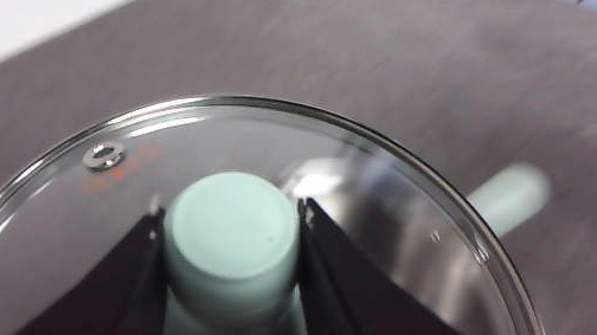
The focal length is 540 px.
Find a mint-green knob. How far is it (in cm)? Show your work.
Position in the image: (230, 226)
Edge pixels: (231, 172), (231, 327)
Size in pixels = 327 - 172 = 155 px
Actual size ≈ 3.2 cm
Distance = focal length · actual size / size in pixels = 540 · 3.2 / 155 = 11.1 cm
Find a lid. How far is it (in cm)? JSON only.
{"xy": [59, 216], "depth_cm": 16.4}
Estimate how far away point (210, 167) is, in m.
0.176
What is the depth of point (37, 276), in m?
0.152
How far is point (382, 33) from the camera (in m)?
0.676
